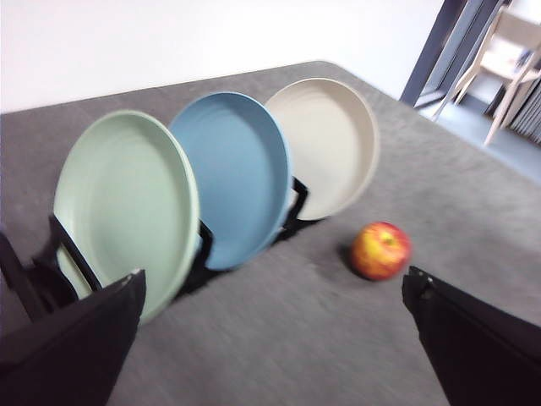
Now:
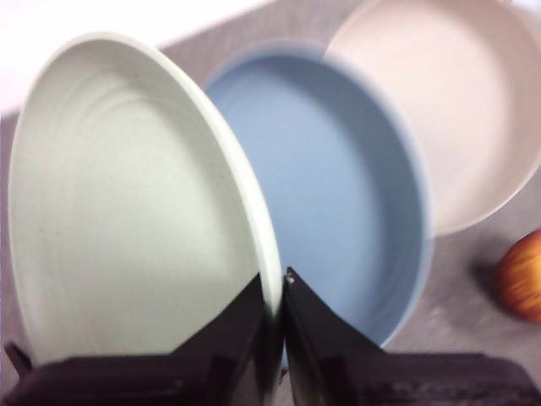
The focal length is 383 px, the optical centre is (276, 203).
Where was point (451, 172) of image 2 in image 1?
[328, 183]
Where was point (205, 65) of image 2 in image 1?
[185, 106]
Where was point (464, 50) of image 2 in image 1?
[341, 114]
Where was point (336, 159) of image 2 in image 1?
[253, 150]
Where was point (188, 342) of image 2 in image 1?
on the gripper
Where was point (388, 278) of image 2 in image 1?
[269, 210]
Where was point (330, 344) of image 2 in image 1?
on the gripper
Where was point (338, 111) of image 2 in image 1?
[256, 125]
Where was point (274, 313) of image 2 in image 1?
on the gripper
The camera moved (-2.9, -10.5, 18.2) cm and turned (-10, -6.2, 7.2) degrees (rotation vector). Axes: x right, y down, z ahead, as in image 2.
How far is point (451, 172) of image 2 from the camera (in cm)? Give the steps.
Match in image 1: (328, 183)
Lens distortion: small
Without the rotation = (328, 183) rotated by (10, 6.2, -7.2) degrees = (366, 104)
Disparity in x = 366 - 451 = -85 px
Pixels from centre = 366 - 276 = 90 px
Depth = (focal length * move right - pixels from centre * move ahead) / disparity = (383 * (-2.9) - 90 * 18.2) / (-85) = (-1110.7 - 1638) / (-85) = -2748.7 / (-85) = 32.3 cm
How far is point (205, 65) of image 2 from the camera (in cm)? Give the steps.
Match in image 1: (185, 106)
Lens distortion: small
Without the rotation = (185, 106) rotated by (10, 6.2, -7.2) degrees = (208, 44)
Disparity in y = 44 - 65 = -21 px
Pixels from centre = 44 - 203 = -159 px
Depth = (focal length * move down - pixels from centre * move ahead) / disparity = (383 * (-10.5) - (-159) * 18.2) / (-21) = (-4021.5 - (-2893.8)) / (-21) = -1127.7 / (-21) = 53.7 cm
